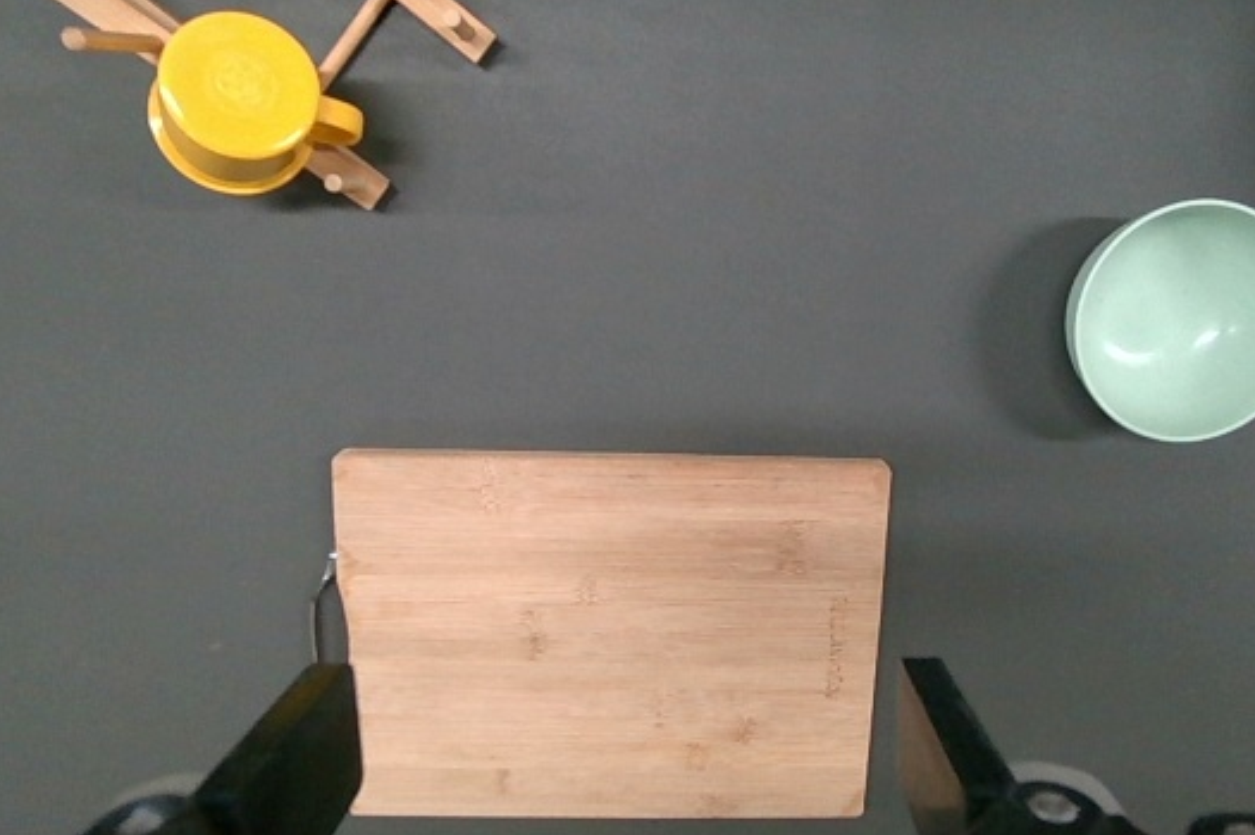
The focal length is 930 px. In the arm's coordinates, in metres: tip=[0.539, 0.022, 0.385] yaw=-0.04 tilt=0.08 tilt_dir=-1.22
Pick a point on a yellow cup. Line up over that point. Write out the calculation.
Yellow cup: pixel (239, 110)
Where the gripper would land: (652, 369)
Error right in the image: about -0.182 m
Error up in the image: about 0.140 m
Image right, in the arm's axes = (cos(yaw), sin(yaw)) = (cos(-0.04), sin(-0.04)) = (0.999, -0.040)
Image up, in the arm's axes = (-sin(yaw), cos(yaw)) = (0.040, 0.999)
Move = error right * image right + error up * image up = -0.182 * (0.999, -0.040) + 0.140 * (0.040, 0.999) = (-0.176, 0.147) m
Target = tip + move = (0.539, 0.022) + (-0.176, 0.147) = (0.363, 0.169) m
Length of the move = sqrt((-0.176)^2 + 0.147^2) = 0.229 m
Lined up to begin with (within 0.02 m)? 0.229 >= 0.02, so no
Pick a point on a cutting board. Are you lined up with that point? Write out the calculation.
Cutting board: pixel (595, 635)
Where the gripper would land: (652, 369)
Error right in the image: about -0.039 m
Error up in the image: about -0.163 m
Image right, in the arm's axes = (cos(yaw), sin(yaw)) = (cos(-0.04), sin(-0.04)) = (0.999, -0.040)
Image up, in the arm's axes = (-sin(yaw), cos(yaw)) = (0.040, 0.999)
Move = error right * image right + error up * image up = -0.039 * (0.999, -0.040) + (-0.163) * (0.040, 0.999) = (-0.045, -0.161) m
Target = tip + move = (0.539, 0.022) + (-0.045, -0.161) = (0.494, -0.139) m
Length of the move = sqrt((-0.045)^2 + (-0.161)^2) = 0.167 m
Lined up (within 0.02 m)? 0.167 >= 0.02, so no
